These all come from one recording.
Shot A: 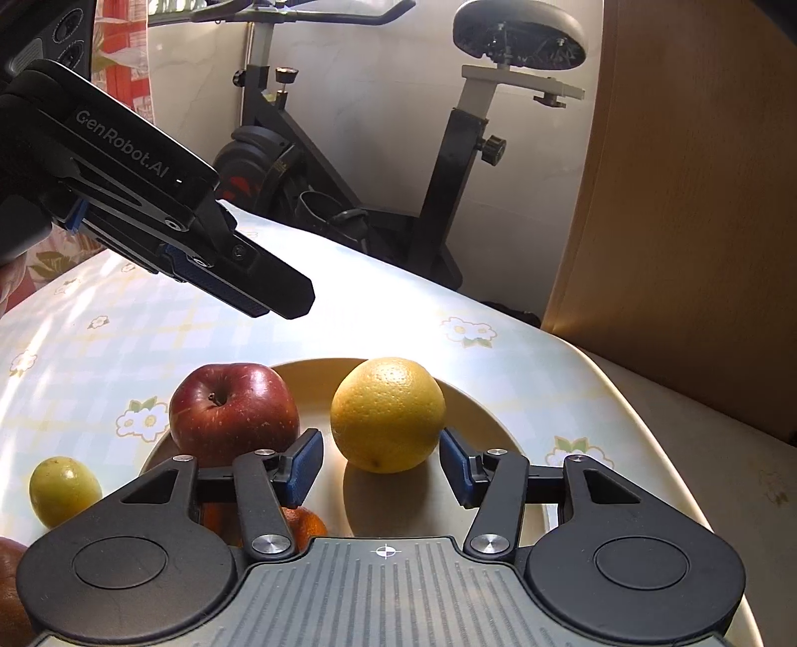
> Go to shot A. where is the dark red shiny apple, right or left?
left
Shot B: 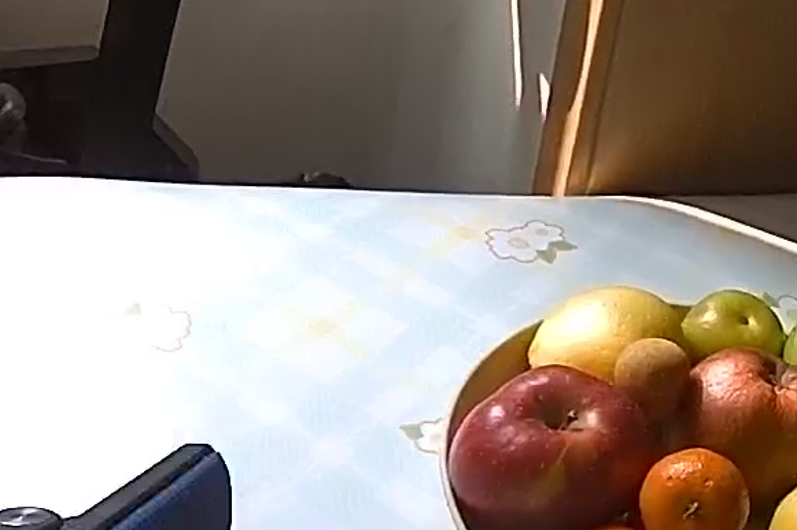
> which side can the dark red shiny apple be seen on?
right
